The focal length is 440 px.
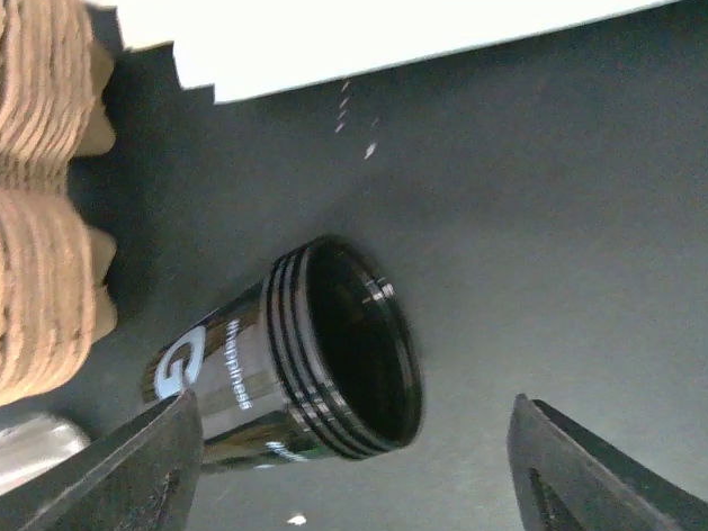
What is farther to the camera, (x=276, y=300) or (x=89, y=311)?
(x=89, y=311)

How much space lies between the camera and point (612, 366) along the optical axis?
0.638 ft

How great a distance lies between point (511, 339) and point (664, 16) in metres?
0.154

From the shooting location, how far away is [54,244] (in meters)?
0.200

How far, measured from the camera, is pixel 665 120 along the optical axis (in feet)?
0.615

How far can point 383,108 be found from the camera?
0.219 meters

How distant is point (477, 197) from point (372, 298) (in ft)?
0.228

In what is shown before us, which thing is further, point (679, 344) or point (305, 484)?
point (305, 484)

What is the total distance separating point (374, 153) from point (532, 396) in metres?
0.139

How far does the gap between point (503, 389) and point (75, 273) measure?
0.211 meters

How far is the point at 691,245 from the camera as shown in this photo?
18.6cm

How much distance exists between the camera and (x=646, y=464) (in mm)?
192

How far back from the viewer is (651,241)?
18.9 centimetres

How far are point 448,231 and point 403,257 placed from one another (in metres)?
0.025

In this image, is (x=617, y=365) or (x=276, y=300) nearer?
(x=276, y=300)

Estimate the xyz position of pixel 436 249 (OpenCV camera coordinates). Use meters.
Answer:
(0.040, -0.008, 0.214)

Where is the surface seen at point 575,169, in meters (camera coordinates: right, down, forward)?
(0.100, -0.043, 0.197)

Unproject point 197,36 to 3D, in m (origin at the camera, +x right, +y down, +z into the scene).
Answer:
(-0.062, -0.091, 0.174)

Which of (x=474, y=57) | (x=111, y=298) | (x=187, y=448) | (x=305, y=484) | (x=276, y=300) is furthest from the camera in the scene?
(x=111, y=298)

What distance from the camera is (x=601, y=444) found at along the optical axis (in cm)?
6.9

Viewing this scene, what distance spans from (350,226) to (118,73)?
17.1 centimetres

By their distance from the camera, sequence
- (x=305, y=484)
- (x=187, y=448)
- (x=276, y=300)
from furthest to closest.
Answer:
(x=305, y=484), (x=276, y=300), (x=187, y=448)

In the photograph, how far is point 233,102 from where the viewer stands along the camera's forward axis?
24.0 centimetres
